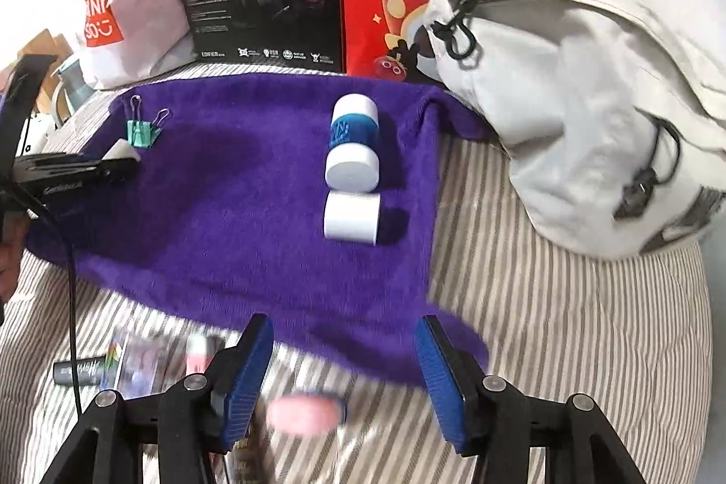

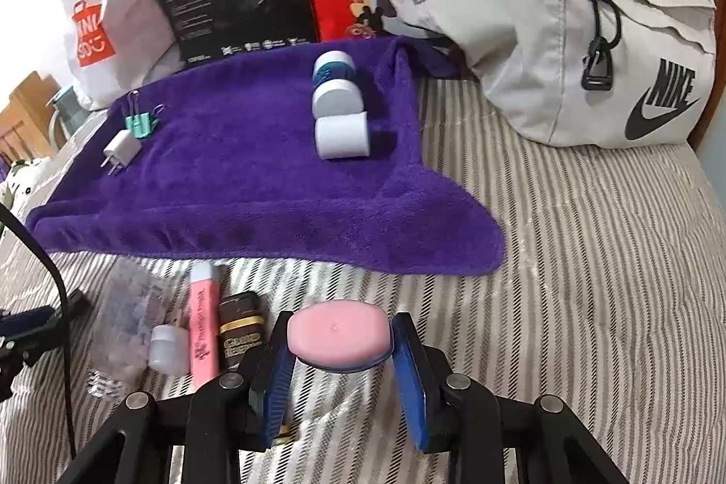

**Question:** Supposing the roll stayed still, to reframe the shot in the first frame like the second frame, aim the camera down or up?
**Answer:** Down

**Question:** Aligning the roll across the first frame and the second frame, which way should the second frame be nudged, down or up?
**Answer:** Down

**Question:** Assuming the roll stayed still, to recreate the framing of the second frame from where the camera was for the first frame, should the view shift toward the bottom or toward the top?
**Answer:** Toward the bottom

